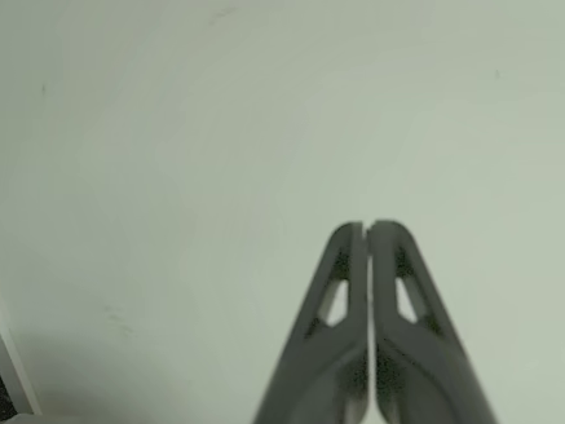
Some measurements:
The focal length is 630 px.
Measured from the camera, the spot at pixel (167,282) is 29 inches away.
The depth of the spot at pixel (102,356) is 32 inches.
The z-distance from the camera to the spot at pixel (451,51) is 21 inches.
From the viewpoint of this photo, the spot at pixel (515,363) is 29 inches away.
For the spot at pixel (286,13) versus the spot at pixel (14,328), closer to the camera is the spot at pixel (286,13).
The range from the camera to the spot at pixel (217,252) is 27 inches.
